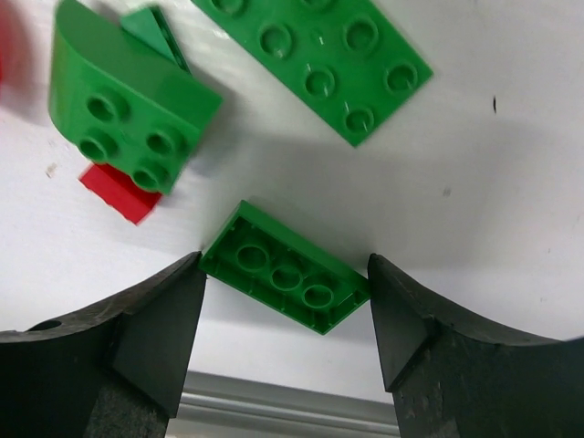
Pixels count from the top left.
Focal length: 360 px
Along the viewing direction, how far away is point (151, 423)? Use a full sentence.
The camera sees point (151, 423) at a depth of 93 millimeters.
Depth-wise, point (307, 63) or point (371, 321): which comes first? Use a full sentence.
In the depth comparison of point (307, 63) and point (371, 321), the closer one is point (307, 63).
What's the distance to point (207, 131) from the camera position? Use a full sentence.
Relative to the camera, point (207, 131) sits at a depth of 120 millimeters.
Find the depth of point (119, 51). Use a full sentence.
Point (119, 51) sits 93 millimeters from the camera.
What's the range from the camera to point (29, 51)? Use a full sentence.
From the viewpoint of this photo, point (29, 51) is 108 millimeters away.
What is the Euclidean distance between point (207, 131) and point (307, 63)? Use a full sentence.
Point (307, 63) lies at a distance from point (207, 131) of about 42 millimeters.
Give me the range from the camera to point (431, 303). Use a full sentence.
The picture puts point (431, 303) at a depth of 91 millimeters.
